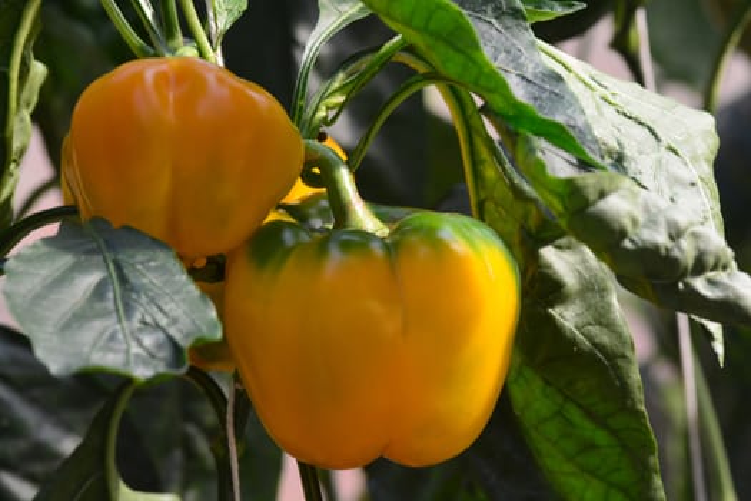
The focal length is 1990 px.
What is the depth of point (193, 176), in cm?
56.4
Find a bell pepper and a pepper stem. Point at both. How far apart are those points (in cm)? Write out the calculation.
Bell pepper: pixel (372, 334), depth ≈ 56.5 cm
Pepper stem: pixel (342, 191), depth ≈ 59.7 cm
Gap across the image ≈ 4.2 cm
Depth gap = 59.7 - 56.5 = 3.2 cm
Total distance = √(gap across the image² + depth gap²) = √(4.2² + 3.2²) = 5.3 cm
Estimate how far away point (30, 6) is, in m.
0.653
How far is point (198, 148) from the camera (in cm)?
56.4
